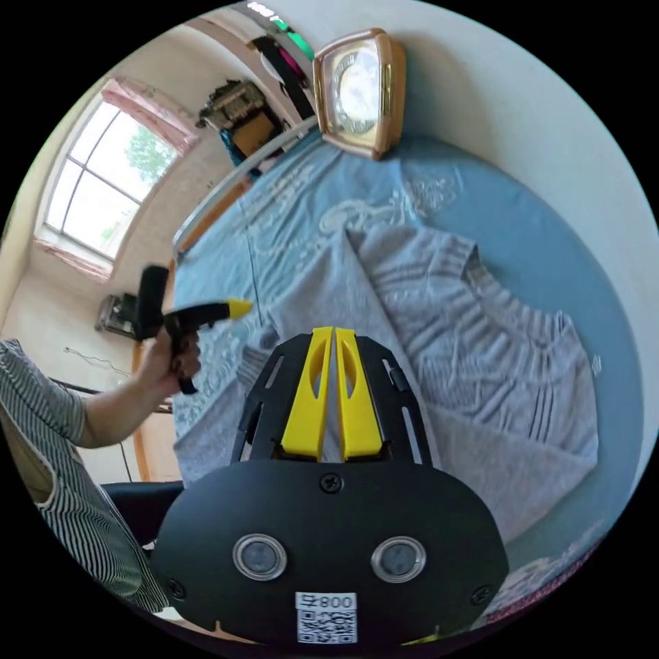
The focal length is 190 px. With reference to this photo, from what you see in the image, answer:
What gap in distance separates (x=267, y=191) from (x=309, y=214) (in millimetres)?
339

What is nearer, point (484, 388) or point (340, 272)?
point (484, 388)

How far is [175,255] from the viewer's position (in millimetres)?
764

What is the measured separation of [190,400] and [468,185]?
90.2 centimetres

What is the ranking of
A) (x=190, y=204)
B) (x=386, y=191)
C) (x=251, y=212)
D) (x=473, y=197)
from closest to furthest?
(x=473, y=197), (x=386, y=191), (x=251, y=212), (x=190, y=204)

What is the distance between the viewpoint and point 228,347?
44.6cm

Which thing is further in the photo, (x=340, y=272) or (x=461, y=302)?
(x=340, y=272)

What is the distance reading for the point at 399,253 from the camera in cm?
27.9

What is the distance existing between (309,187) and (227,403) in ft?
2.069

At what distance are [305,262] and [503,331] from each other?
38.2 centimetres

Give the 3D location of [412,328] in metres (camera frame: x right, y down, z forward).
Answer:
(0.112, -0.008, 0.251)

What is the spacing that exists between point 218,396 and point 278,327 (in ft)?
0.779

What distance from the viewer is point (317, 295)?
326 millimetres

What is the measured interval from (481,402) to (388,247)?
26.4 cm

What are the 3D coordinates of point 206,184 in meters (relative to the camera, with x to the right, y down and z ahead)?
(-1.902, -2.277, 2.015)

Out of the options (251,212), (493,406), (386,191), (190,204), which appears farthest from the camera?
(190,204)

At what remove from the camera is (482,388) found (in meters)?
0.193

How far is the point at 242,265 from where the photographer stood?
1.680 feet

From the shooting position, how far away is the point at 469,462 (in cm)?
16.9

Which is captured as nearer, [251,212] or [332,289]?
[332,289]

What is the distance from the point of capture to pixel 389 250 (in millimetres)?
285

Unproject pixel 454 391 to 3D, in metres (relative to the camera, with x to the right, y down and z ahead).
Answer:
(0.156, 0.073, 0.209)

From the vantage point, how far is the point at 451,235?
23.4 centimetres
